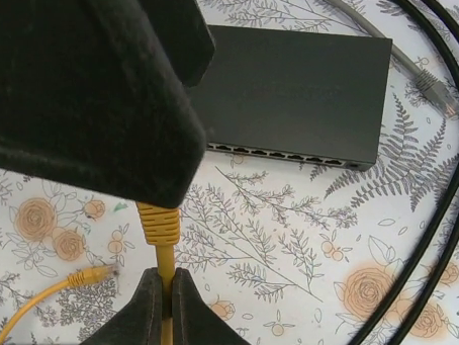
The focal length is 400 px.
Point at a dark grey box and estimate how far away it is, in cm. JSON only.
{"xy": [297, 96], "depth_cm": 30.9}
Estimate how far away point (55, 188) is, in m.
0.36
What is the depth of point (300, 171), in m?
0.33
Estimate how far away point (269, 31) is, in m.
0.32
